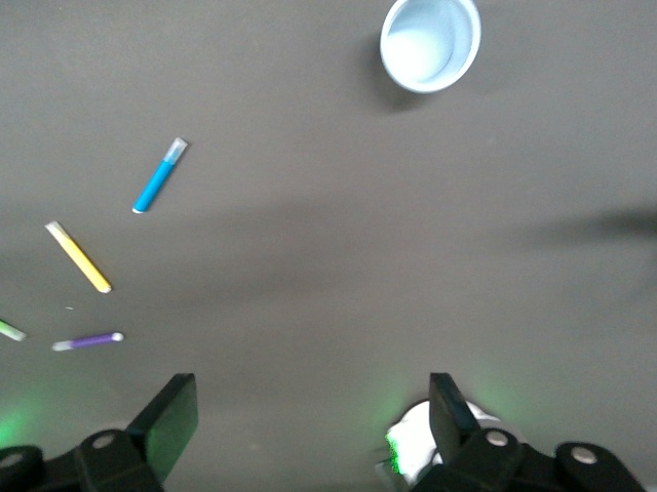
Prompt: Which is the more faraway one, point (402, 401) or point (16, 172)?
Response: Point (402, 401)

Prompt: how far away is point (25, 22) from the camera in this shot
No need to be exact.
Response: 0.49 metres

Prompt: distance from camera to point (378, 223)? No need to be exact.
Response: 0.56 metres

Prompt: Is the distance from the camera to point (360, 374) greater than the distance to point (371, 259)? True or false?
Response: True

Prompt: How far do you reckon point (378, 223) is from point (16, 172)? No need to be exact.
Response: 0.53 metres

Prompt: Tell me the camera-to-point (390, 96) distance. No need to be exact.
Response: 0.48 metres

